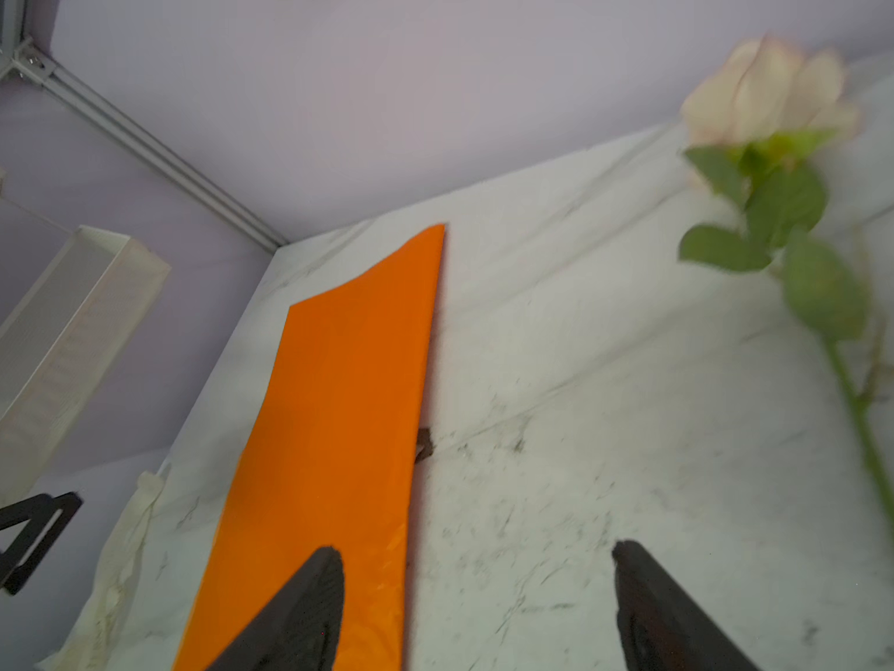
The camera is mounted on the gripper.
### In camera terms, does the TCP go up or down to point at the cream rose at (769, 97)?
Up.

### The cream rose at (769, 97) sideways from the fingers: how far?
My estimate is 154 millimeters to the right.

### how far is the cream rose at (769, 97) in front of gripper along the direction its pointing
Something like 168 millimeters.

